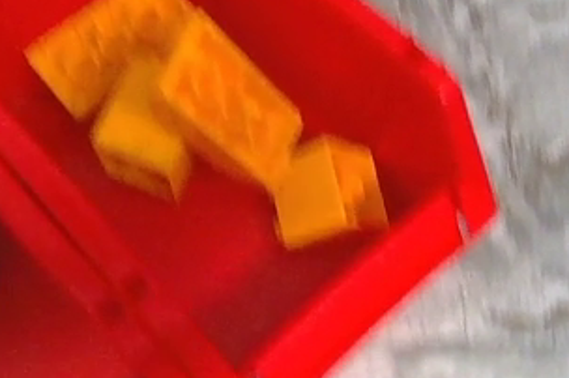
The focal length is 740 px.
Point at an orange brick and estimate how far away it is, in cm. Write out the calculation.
Pixel: (193, 109)
Edges: (190, 144), (261, 73)
Size in the image = sqrt((261 - 190)^2 + (144 - 73)^2) = 100 px
True size: about 3.6 cm
Depth = focal length * true size / size in the image = 740 * 3.6 / 100 = 26.6 cm
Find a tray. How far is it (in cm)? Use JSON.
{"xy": [347, 339], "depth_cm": 24.6}
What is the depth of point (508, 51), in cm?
32.0
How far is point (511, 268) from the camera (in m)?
0.291
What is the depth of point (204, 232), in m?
0.290
